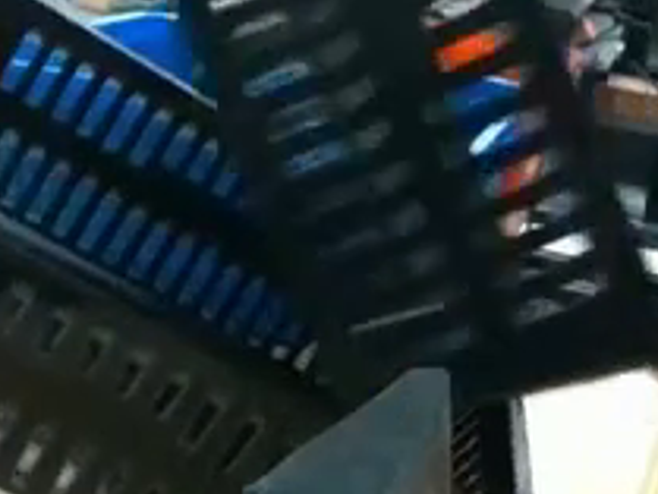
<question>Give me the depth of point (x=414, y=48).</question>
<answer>Approximately 19.6 centimetres.</answer>
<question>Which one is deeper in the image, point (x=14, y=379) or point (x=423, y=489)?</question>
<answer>It's point (x=14, y=379).</answer>
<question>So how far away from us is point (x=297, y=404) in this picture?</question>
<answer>It's 27.8 centimetres away.</answer>
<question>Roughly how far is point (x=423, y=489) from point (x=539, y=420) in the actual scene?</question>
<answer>Close to 51.2 centimetres.</answer>
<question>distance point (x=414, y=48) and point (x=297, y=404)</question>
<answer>It's about 11.7 centimetres.</answer>
